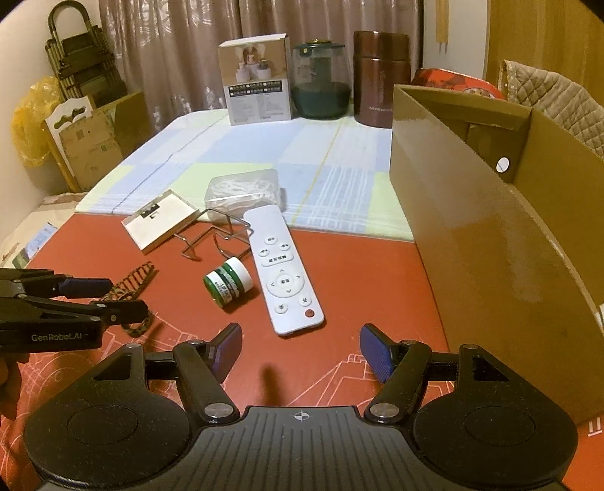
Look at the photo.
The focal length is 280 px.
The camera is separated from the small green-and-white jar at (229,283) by 8.6 inches.
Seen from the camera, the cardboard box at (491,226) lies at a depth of 4.8 inches.
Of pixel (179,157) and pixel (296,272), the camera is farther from pixel (179,157).
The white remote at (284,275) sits 9.2 inches from the camera.
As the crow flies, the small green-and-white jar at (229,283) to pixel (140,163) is 16.5 inches.
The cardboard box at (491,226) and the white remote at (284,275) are 6.4 inches apart.
